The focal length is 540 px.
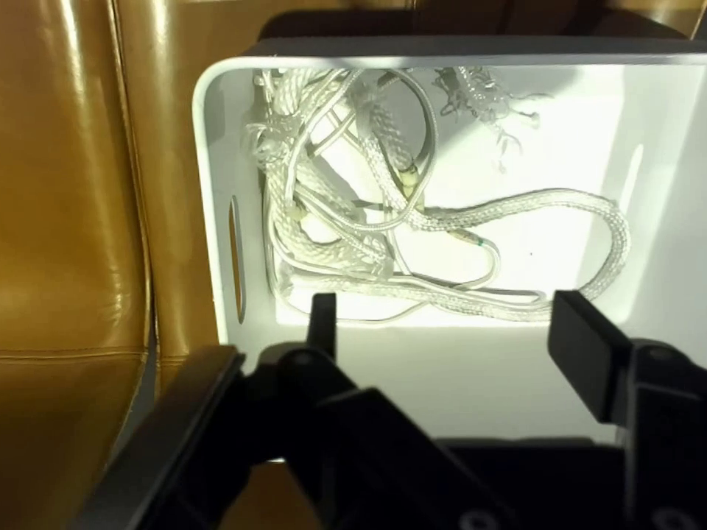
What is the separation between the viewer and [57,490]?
40.5 cm

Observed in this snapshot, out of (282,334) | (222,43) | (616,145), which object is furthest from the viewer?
(282,334)

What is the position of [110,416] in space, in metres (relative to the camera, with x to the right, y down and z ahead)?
(-0.204, 0.128, 0.455)

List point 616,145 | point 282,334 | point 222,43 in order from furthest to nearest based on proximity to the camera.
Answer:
point 282,334 → point 616,145 → point 222,43

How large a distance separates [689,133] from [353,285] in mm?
308

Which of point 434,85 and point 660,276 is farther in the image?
point 660,276

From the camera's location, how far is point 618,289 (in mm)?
514

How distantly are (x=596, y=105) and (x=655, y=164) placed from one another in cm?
7.8

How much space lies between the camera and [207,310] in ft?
1.650

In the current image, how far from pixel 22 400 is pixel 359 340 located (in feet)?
0.979

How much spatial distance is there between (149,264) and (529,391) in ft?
1.158

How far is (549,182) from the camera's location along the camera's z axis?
1.518 ft

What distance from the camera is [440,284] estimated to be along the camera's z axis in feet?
1.665

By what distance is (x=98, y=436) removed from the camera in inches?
17.34

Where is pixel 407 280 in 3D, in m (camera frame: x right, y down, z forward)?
(0.050, 0.014, 0.499)

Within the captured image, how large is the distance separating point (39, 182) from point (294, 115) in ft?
0.712

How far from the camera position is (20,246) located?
0.463 metres

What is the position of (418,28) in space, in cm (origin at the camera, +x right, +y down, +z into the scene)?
(5.1, -18.4, 41.9)

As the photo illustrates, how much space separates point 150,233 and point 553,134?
349mm

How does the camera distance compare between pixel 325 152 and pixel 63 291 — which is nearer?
pixel 325 152

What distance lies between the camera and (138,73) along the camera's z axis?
0.405 meters

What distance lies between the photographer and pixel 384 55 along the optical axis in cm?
28.6

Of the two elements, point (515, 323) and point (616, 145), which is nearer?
point (616, 145)
